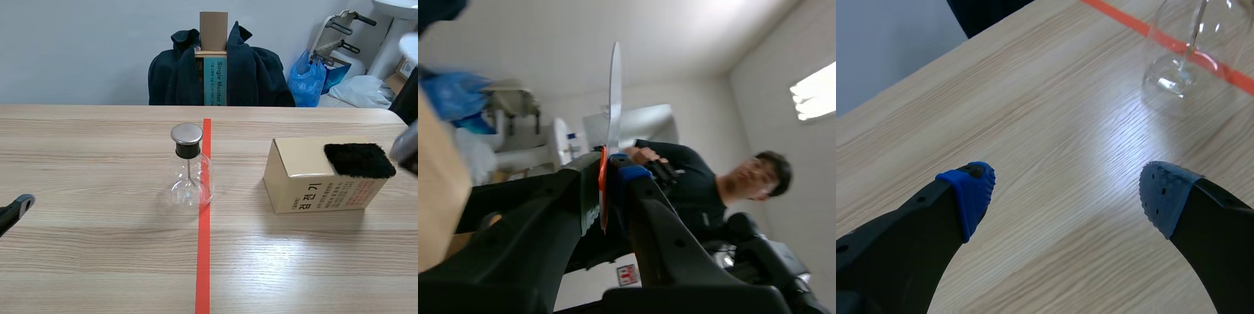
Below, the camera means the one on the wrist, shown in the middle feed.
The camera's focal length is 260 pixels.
Question: What distance is pixel (430, 43) from the camera at in meters?
Answer: 1.35 metres

Question: What distance is pixel (750, 64) from the camera at in meters?
Answer: 2.25 metres

Question: What distance is pixel (625, 89) from the camera at in meters?
Answer: 2.55 metres

Question: What distance is pixel (582, 287) from the camera at in meters?
Answer: 2.18 metres

